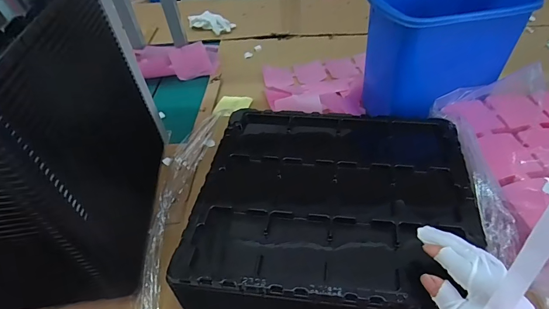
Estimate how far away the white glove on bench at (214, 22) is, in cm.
107.1
